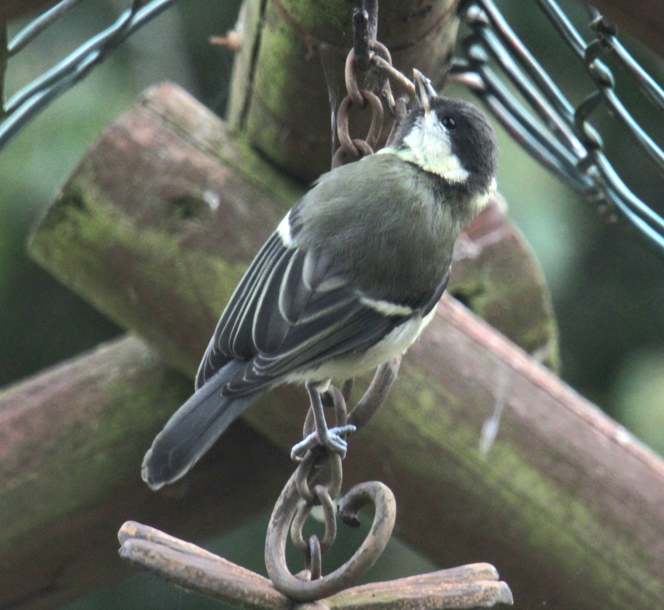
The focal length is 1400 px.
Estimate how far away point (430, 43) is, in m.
0.326
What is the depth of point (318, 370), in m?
0.347
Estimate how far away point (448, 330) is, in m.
0.354
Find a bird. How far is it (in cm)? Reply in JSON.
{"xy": [341, 279], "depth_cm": 35.2}
